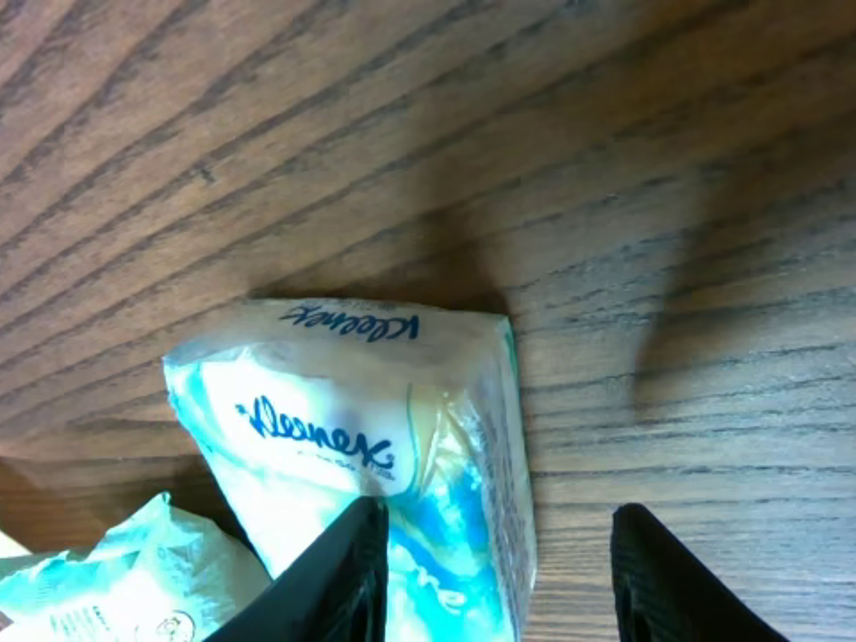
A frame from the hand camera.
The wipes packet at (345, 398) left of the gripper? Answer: Yes
